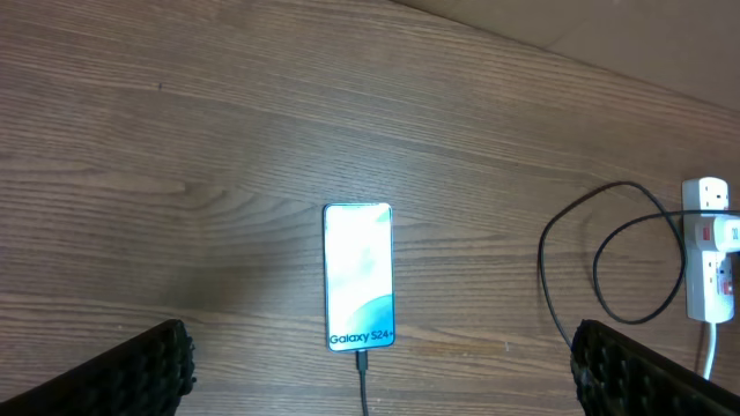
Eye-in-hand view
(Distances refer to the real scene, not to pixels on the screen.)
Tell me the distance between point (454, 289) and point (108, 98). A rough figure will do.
16 in

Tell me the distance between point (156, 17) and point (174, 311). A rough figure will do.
12 in

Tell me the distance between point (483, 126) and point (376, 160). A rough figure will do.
6 in

